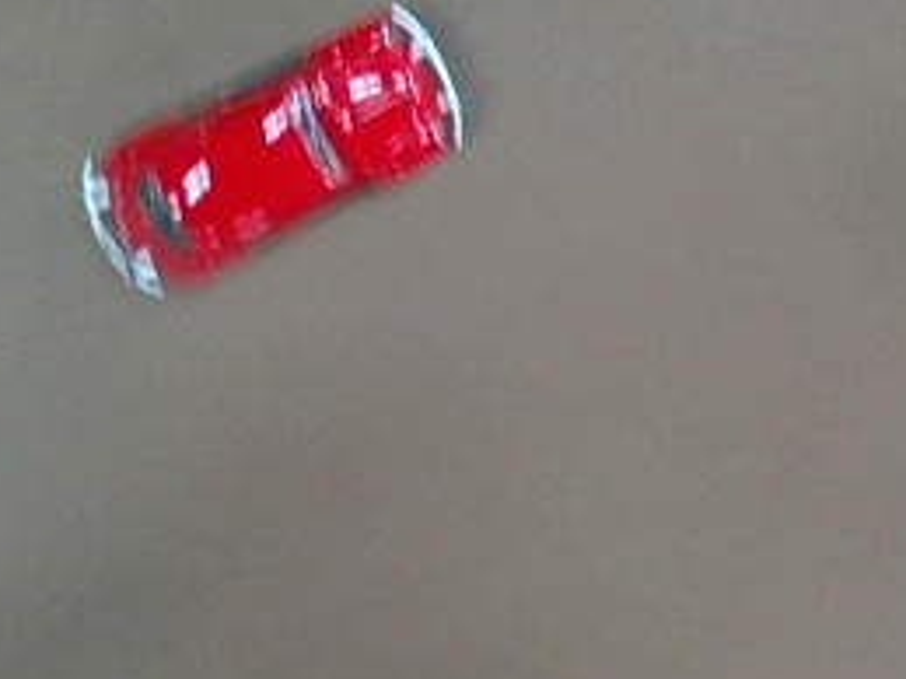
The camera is 44.6cm above the table.
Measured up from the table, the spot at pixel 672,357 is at 0.0cm.
